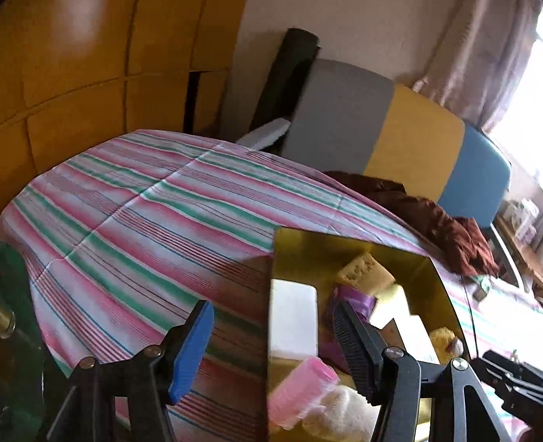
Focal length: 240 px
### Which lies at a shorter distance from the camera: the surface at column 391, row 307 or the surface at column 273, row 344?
the surface at column 273, row 344

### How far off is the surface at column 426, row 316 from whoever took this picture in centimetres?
30.1 centimeters

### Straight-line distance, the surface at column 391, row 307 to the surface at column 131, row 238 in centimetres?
39.8 centimeters

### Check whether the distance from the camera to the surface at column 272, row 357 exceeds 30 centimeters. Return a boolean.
false

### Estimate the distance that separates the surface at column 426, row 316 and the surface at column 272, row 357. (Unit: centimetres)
26.7 centimeters

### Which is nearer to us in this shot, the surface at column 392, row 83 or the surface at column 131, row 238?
the surface at column 131, row 238

